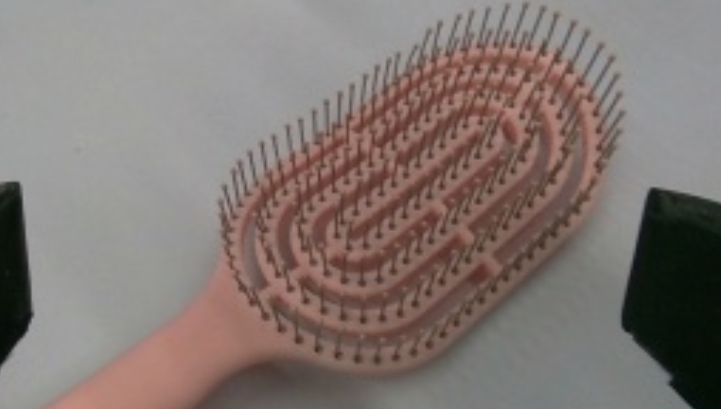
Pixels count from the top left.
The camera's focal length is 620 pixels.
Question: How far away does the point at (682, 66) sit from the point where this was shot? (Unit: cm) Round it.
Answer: The depth is 22 cm.

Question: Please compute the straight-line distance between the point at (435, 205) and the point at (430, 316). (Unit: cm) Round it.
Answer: About 3 cm.

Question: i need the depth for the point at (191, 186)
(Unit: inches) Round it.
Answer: I'd estimate 8 in.

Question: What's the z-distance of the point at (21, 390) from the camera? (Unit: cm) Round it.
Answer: 16 cm or so.

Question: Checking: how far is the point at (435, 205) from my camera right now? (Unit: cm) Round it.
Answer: Somewhere near 18 cm.

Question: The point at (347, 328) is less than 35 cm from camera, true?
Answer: yep

